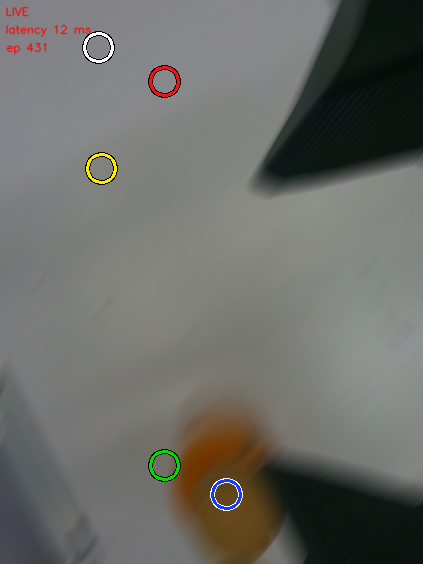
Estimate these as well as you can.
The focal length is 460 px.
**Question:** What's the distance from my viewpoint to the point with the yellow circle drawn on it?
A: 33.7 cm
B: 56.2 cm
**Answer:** A

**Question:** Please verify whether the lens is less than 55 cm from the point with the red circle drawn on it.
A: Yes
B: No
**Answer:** A

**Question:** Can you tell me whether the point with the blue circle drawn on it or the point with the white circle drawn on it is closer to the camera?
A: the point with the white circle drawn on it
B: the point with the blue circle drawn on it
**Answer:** B

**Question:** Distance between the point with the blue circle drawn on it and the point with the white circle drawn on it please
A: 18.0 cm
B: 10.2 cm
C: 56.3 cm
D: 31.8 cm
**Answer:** D

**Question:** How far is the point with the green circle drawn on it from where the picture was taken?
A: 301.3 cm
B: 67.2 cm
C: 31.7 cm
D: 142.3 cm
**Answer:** C

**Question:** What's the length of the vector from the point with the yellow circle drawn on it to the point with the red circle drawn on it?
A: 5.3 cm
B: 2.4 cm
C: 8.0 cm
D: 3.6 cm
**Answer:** C

